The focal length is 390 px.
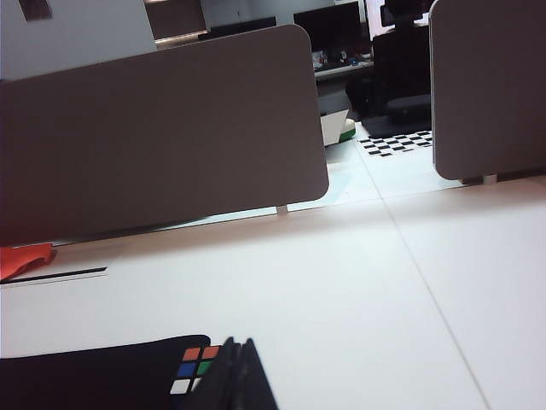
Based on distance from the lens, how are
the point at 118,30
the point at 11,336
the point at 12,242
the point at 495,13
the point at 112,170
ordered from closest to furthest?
the point at 11,336 → the point at 495,13 → the point at 112,170 → the point at 12,242 → the point at 118,30

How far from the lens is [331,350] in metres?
0.428

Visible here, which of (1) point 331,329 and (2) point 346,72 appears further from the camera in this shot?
(2) point 346,72

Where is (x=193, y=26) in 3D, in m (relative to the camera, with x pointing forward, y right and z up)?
(4.105, -0.891, 1.869)

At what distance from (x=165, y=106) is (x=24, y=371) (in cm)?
45.1

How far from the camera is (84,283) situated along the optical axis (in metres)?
0.671

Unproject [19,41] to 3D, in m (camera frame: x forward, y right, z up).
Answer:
(3.465, -2.314, 1.451)

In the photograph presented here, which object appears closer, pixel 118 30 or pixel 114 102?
pixel 114 102

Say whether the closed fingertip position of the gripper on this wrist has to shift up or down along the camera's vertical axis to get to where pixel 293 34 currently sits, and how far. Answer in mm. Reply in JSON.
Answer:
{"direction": "up", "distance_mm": 313}

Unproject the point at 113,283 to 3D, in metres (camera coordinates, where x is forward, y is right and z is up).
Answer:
(0.653, -0.275, -0.133)

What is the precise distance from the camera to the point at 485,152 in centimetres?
71.1

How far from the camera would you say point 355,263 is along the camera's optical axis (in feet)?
1.886

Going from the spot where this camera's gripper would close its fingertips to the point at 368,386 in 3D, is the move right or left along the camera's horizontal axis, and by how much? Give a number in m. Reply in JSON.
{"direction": "right", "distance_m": 0.097}

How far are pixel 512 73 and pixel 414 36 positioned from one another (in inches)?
56.54

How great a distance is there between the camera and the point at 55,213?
0.801 metres

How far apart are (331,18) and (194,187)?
11.635 ft

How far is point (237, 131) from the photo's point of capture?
0.706 meters

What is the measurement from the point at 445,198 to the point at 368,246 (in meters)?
0.214

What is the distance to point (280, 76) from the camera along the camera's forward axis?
2.176 feet

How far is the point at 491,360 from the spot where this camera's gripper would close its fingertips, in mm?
374

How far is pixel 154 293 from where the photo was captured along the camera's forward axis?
59.9 cm

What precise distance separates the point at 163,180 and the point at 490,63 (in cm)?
61.4

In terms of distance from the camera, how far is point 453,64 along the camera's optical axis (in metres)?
0.652

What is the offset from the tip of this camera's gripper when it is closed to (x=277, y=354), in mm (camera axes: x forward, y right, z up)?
(341, 9, -131)

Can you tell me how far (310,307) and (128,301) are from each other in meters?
0.284

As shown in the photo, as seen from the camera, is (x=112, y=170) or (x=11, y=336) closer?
(x=11, y=336)

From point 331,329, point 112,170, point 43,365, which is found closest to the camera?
point 331,329
